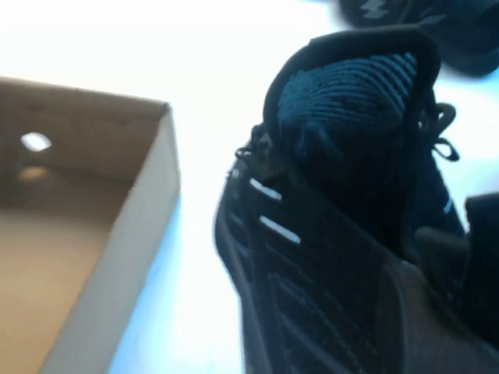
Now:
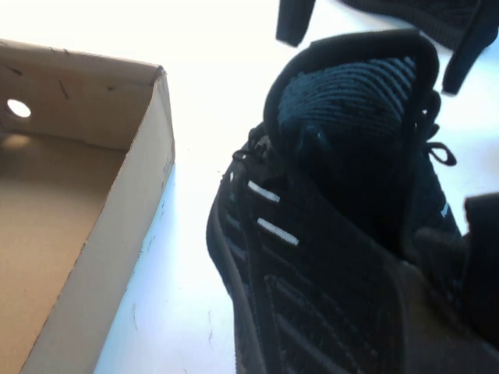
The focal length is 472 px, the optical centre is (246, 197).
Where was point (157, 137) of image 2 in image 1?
[163, 170]
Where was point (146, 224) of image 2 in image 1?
[151, 255]
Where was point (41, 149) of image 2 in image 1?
[55, 181]
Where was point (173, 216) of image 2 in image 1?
[178, 247]
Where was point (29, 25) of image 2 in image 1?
[49, 62]
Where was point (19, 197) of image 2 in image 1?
[32, 227]
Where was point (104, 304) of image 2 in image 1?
[106, 334]
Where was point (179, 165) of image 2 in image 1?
[186, 197]
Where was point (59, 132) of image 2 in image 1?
[72, 165]
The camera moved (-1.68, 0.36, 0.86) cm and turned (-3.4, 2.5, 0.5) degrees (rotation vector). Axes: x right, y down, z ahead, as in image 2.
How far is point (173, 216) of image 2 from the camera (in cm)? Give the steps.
In image 1: (178, 247)
Lens distortion: small
Corrected for the turn = (178, 247) rotated by (3.4, -2.5, -0.5) degrees = (158, 220)
Disparity in x = 158 - 173 = -15 px
Pixels from centre = 158 - 246 = -88 px
Depth = (focal length × move right - pixels from centre × move ahead) / disparity = (472 × (-1.68) - (-88) × 0.86) / (-15) = (-792.96 - (-75.68)) / (-15) = -717.28 / (-15) = 47.8 cm
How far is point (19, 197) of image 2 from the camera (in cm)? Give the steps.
In image 1: (32, 227)
Lens distortion: small
Corrected for the turn = (32, 227) rotated by (3.4, -2.5, -0.5) degrees = (7, 201)
Disparity in x = 7 - 19 = -12 px
Pixels from centre = 7 - 246 = -239 px
Depth = (focal length × move right - pixels from centre × move ahead) / disparity = (472 × (-1.68) - (-239) × 0.86) / (-12) = (-792.96 - (-205.54)) / (-12) = -587.42 / (-12) = 49.0 cm
